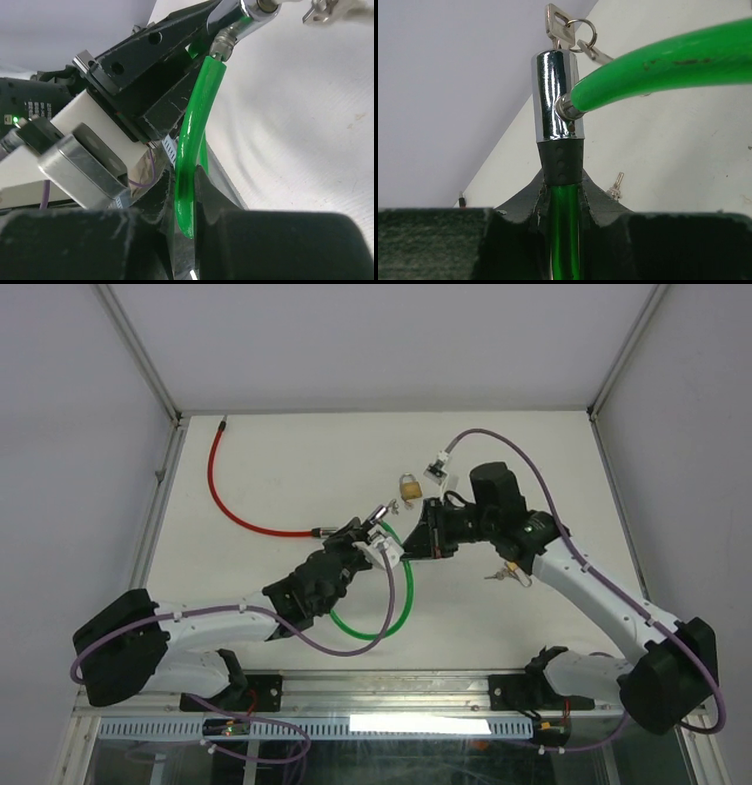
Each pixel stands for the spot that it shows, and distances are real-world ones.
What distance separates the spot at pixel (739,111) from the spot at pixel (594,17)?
roughly 15.8 inches
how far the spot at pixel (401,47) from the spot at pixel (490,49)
roughly 7.0 inches
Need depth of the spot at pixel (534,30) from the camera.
roughly 22.0 inches
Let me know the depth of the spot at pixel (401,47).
roughly 18.5 inches
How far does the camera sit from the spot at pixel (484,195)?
roughly 22.9 inches
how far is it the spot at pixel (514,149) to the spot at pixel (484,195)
roughly 5.8 inches
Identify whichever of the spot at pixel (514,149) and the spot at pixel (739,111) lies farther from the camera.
the spot at pixel (514,149)
